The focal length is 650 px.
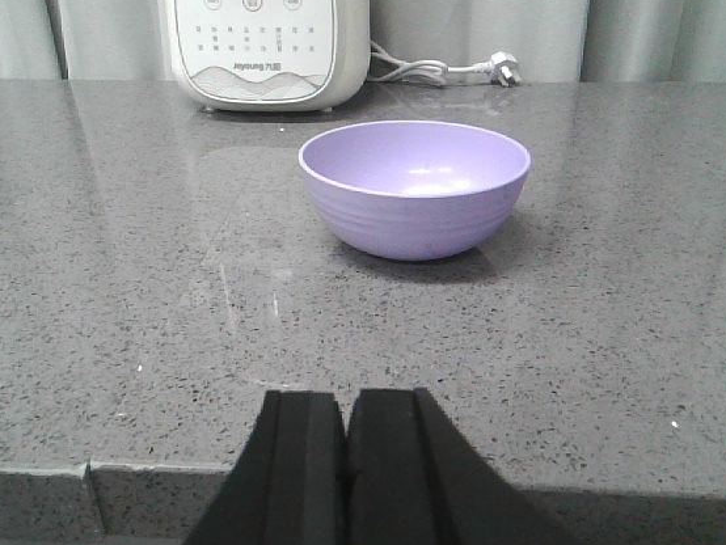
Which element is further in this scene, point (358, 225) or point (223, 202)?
point (223, 202)

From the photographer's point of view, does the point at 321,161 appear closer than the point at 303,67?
Yes

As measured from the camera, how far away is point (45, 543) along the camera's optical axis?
0.933 feet

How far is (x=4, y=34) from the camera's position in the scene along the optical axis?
807 mm

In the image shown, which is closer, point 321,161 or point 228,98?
point 321,161

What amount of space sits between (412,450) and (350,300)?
0.252 m

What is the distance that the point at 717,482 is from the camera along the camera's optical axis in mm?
239

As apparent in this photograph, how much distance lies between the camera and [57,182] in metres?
0.502

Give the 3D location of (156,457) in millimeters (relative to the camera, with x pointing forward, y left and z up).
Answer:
(247, 79, -71)

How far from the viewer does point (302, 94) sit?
626mm

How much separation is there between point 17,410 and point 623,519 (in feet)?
0.797

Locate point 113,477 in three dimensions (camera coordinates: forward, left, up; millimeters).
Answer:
(246, 95, -78)

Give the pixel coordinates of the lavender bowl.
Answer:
(416, 186)

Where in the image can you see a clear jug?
(265, 38)

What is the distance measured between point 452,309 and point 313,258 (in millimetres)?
95

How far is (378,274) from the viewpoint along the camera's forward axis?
37.2 centimetres

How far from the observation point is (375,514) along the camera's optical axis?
8.0 centimetres

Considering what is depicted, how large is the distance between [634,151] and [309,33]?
0.307 m

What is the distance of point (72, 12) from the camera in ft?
2.566
